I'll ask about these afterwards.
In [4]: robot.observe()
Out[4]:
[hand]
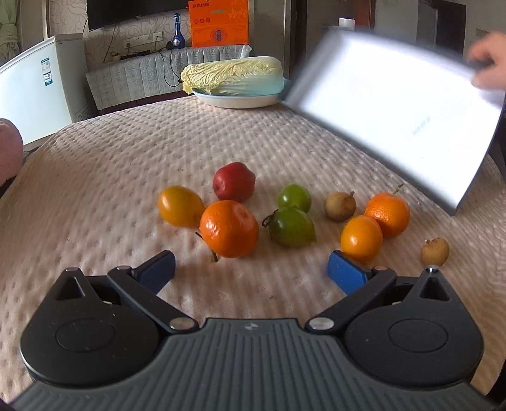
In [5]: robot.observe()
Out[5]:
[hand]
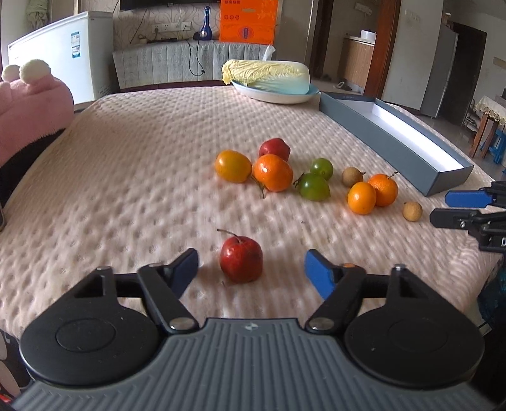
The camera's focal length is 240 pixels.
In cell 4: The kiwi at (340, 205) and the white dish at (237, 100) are 26.7 cm apart.
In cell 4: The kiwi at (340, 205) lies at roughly 17.4 cm from the camera.
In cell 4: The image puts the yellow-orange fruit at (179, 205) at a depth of 16.2 cm.
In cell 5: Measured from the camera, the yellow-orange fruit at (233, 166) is 23.4 cm away.
